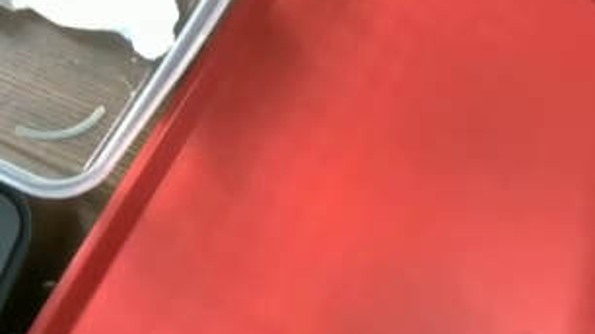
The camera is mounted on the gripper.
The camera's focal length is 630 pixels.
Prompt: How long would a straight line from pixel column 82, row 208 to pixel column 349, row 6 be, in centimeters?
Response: 16.8 cm

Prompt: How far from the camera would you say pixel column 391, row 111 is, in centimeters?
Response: 33.7 cm

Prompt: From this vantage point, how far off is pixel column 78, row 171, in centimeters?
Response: 29.7 cm

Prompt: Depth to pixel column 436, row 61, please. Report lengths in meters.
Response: 0.347 m

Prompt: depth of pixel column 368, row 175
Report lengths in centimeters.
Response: 33.1 cm

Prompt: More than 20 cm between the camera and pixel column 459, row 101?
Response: Yes

